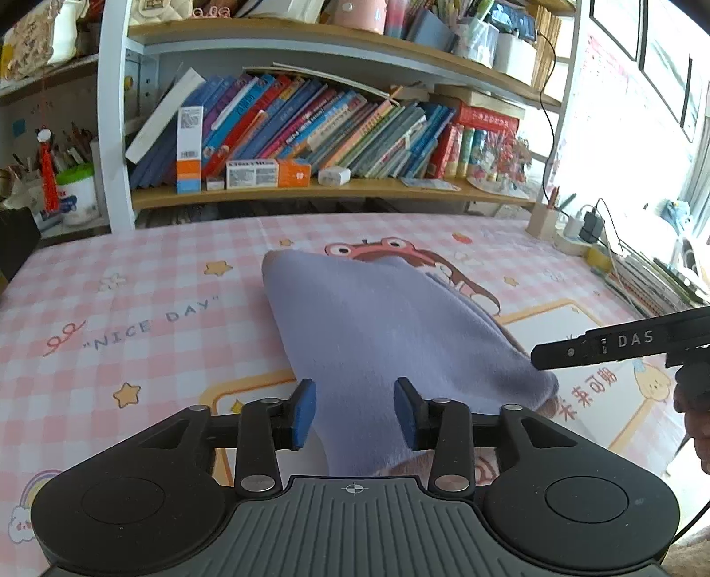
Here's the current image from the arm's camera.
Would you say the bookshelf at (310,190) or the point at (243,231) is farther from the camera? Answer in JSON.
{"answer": "bookshelf at (310,190)"}

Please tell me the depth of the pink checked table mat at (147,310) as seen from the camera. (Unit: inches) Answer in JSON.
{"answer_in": 11.6}

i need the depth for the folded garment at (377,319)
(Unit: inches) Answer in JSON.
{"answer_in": 9.9}

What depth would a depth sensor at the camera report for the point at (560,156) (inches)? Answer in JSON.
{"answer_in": 26.4}

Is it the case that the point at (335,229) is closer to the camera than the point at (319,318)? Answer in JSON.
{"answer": false}

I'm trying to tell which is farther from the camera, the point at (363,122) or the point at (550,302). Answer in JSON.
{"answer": "point at (363,122)"}

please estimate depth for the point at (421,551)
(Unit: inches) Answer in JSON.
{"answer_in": 1.7}

